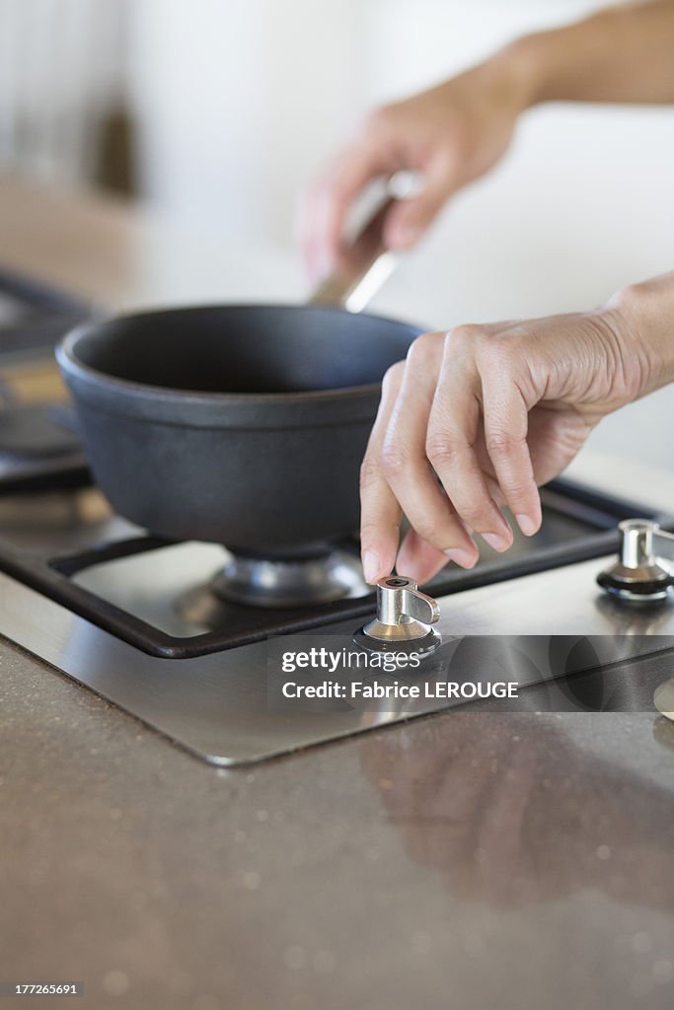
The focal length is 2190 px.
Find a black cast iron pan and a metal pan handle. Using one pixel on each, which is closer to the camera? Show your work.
Black cast iron pan: at (239, 412), depth ≈ 95.2 cm
Metal pan handle: at (359, 266), depth ≈ 137.5 cm
Depths: 95.2 < 137.5
Closer: black cast iron pan
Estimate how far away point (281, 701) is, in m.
0.898
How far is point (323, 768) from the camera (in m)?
0.852
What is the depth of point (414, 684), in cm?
91.1
